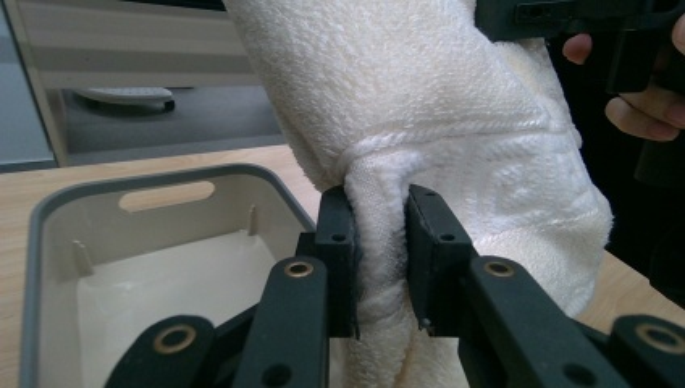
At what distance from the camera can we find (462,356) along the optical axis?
0.252 ft

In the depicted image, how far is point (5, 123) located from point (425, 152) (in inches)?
58.26

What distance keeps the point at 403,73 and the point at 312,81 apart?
2.9 cm

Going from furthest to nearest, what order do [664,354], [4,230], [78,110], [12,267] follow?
[78,110] > [4,230] > [12,267] > [664,354]

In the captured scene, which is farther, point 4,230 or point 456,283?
point 4,230

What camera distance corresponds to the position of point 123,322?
0.956 ft

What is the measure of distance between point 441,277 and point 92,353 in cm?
30.5

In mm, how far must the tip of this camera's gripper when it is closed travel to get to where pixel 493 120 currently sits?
56

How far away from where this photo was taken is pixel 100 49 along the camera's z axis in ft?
3.741

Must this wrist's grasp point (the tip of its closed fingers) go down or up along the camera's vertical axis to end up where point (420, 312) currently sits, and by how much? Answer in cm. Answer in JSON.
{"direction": "down", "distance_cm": 2.1}

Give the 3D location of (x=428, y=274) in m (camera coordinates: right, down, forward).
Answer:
(0.019, 0.018, 0.078)

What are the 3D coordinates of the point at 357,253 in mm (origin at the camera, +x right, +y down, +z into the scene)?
(4, 15, 92)

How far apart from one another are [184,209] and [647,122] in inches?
14.41

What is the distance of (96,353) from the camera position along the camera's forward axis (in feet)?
0.879

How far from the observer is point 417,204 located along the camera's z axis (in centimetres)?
9.2

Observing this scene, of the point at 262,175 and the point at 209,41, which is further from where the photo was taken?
the point at 209,41

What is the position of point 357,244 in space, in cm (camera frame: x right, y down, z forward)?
(0.4, 1.3, 9.2)

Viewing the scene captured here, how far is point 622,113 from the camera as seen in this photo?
19.5 centimetres

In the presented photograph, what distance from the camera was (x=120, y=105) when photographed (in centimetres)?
173.6

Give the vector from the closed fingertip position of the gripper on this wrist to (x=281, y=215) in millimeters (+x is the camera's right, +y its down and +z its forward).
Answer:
(-70, 14, 235)

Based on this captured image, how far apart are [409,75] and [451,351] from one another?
8.1 centimetres

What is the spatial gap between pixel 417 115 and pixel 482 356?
0.067 meters

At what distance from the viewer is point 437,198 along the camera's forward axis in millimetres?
95

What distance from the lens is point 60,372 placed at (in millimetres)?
211

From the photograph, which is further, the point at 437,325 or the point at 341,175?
the point at 341,175

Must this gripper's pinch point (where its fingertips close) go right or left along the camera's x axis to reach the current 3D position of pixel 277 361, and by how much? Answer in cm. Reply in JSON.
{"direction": "left", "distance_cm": 1.9}

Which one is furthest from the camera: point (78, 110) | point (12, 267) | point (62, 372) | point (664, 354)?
point (78, 110)
